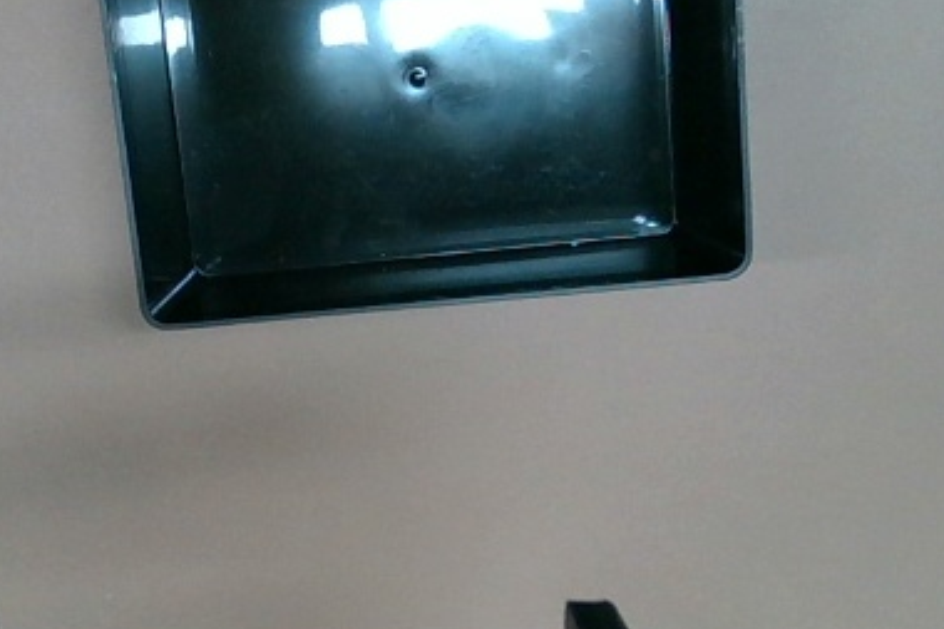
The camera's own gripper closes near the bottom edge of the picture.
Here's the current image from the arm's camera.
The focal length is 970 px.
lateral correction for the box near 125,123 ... left
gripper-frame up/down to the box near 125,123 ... up 9.8 centimetres
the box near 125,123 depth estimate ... 52.3 centimetres
